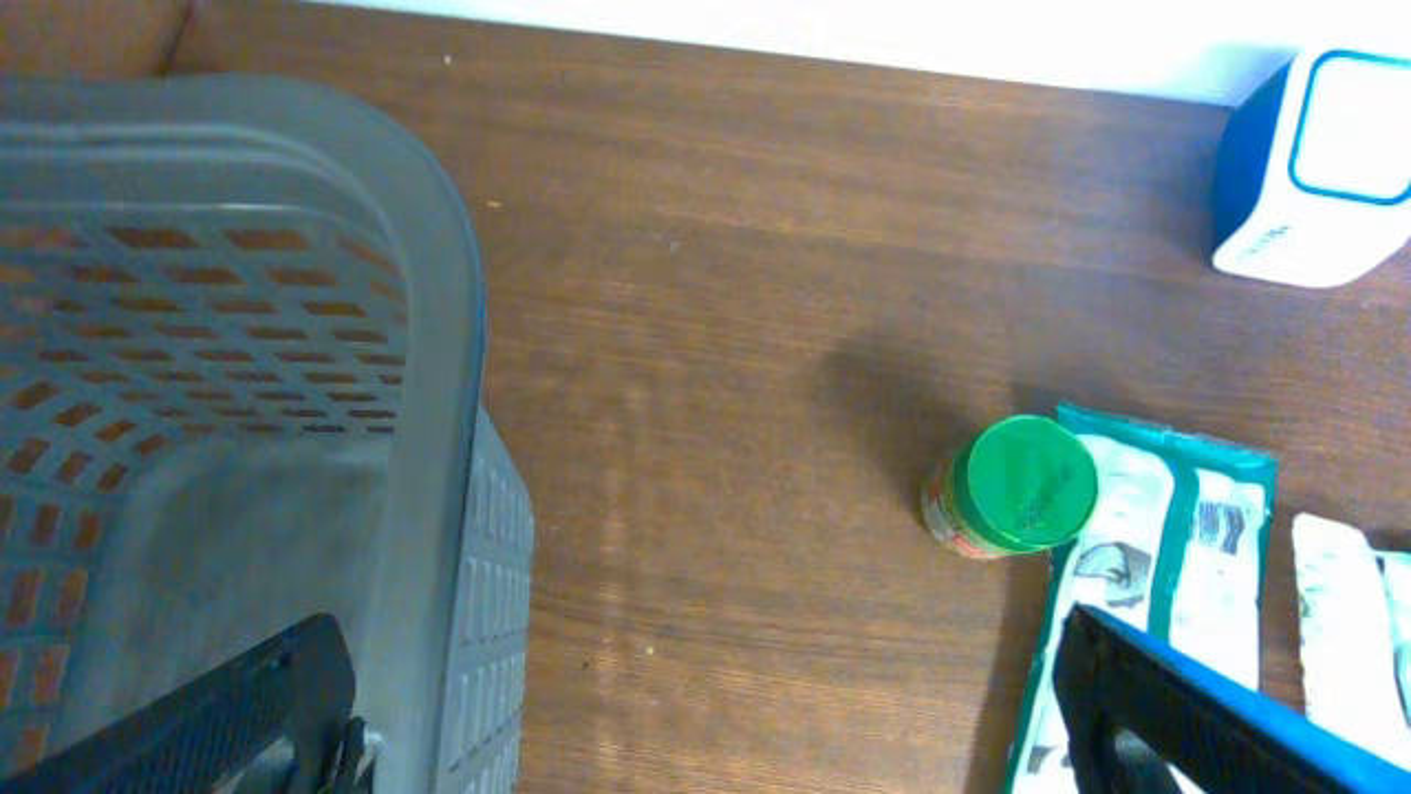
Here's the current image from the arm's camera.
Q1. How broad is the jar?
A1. 0.062 metres

